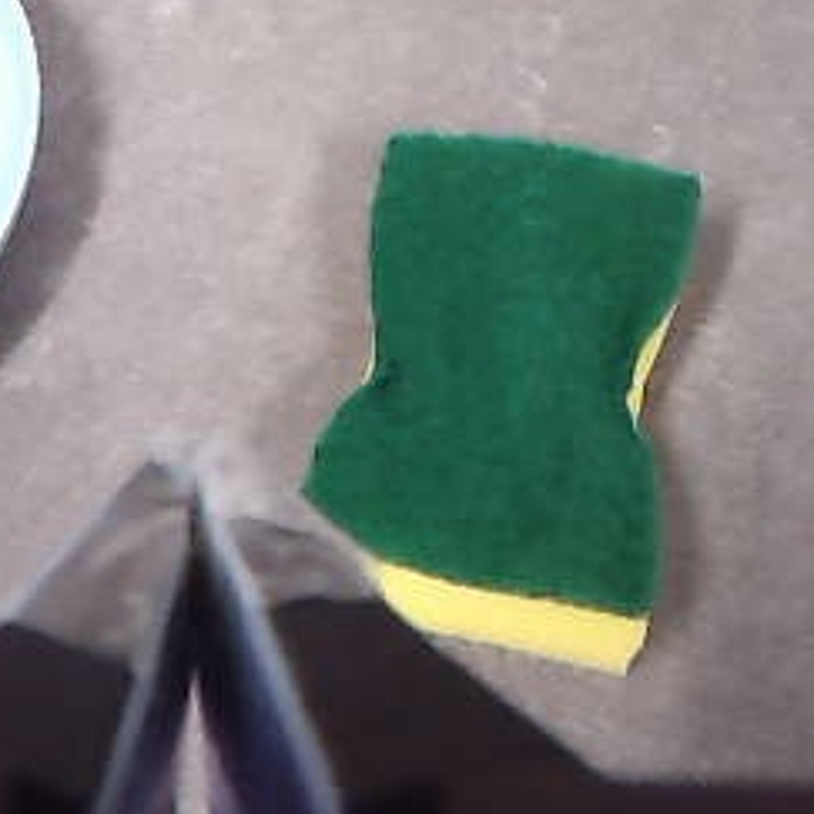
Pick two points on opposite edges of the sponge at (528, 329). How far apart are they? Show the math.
Real size ≈ 10.3 cm
Endpoints: (459, 632), (570, 149)
Size in the image = √((570 - 459)² + (632 - 149)²) = 496 px
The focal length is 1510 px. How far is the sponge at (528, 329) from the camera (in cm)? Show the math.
Depth = focal length × real size / size in the image = 1510 × 10.3 / 496 = 31.4 cm
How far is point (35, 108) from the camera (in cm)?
36.4
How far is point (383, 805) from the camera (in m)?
0.07
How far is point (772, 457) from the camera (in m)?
0.32
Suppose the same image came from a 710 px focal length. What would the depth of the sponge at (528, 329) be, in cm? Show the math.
Depth = focal length × real size / size in the image = 710 × 10.3 / 496 = 14.7 cm
